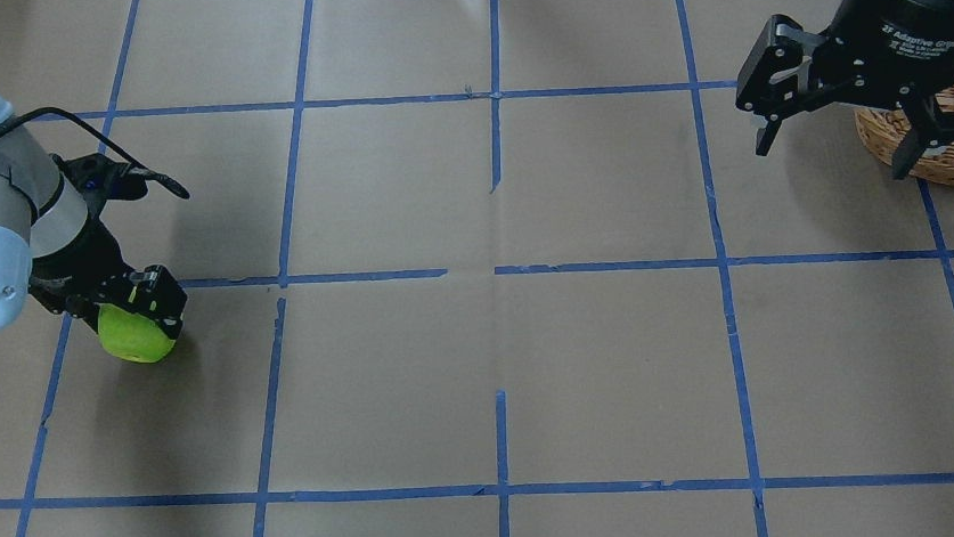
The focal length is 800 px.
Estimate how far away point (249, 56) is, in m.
1.033
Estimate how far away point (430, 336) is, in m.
0.858
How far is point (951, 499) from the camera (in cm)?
76.3
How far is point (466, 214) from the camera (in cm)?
91.5
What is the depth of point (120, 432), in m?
0.829
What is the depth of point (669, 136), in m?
0.943
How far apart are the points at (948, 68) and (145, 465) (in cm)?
76.8
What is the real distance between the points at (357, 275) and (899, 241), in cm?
59.7
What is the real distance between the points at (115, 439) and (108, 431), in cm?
1.2
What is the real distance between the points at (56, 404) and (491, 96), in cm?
60.3
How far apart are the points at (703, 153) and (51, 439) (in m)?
0.784
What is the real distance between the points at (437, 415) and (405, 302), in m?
0.131
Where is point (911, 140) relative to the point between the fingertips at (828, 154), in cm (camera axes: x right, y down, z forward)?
4.1, -0.4, -3.0
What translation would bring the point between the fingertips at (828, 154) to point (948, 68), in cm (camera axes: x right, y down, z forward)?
1.2, -2.6, -12.3
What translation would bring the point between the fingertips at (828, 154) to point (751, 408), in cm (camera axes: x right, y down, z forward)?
3.2, 21.6, 25.2
